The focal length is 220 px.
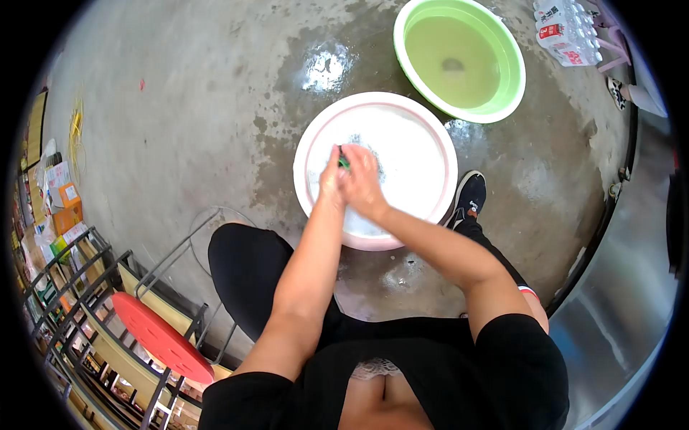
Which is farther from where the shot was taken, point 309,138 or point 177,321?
point 177,321

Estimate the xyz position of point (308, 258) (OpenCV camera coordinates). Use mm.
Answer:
(-66, 59, 357)

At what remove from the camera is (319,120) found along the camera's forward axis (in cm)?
40.0

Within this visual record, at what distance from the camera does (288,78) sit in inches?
18.62

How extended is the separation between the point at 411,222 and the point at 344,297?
0.495 m

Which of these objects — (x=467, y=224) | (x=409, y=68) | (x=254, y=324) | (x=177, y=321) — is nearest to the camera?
(x=409, y=68)

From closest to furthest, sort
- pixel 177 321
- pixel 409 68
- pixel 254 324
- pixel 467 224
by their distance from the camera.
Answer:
pixel 409 68 < pixel 254 324 < pixel 467 224 < pixel 177 321

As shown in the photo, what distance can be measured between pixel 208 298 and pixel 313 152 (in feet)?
2.776

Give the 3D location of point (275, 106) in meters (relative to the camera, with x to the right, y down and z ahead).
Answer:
(-0.192, -0.309, 0.504)

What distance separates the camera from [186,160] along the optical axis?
1.843 ft

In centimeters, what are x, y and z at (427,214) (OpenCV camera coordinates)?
(18.3, -2.0, 48.6)

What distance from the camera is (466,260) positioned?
0.303 meters

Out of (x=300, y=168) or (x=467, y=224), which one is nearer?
(x=300, y=168)

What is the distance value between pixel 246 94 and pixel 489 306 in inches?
27.73

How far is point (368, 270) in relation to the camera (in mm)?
716

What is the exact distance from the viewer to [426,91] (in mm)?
370

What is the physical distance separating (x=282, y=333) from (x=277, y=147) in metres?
0.465

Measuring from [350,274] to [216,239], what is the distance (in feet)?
1.504

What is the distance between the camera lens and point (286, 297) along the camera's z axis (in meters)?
0.331

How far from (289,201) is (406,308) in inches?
23.52

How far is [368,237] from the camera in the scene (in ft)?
1.665

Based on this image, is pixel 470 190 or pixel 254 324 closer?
pixel 254 324

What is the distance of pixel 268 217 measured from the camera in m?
0.642
